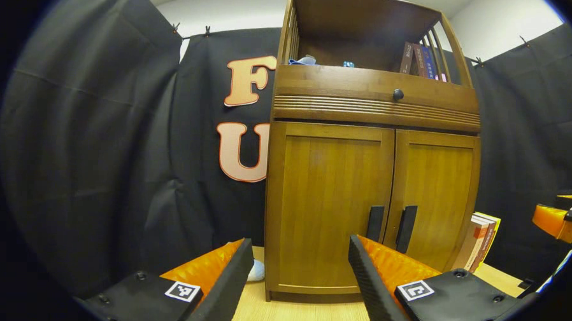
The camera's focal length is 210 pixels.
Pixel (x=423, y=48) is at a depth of 22.6 in.
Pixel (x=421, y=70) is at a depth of 22.5 in.
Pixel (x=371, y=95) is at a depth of 16.3 in.
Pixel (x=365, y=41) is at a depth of 31.7 in.
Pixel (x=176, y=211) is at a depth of 36.7 in.
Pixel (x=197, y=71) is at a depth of 40.2 in.
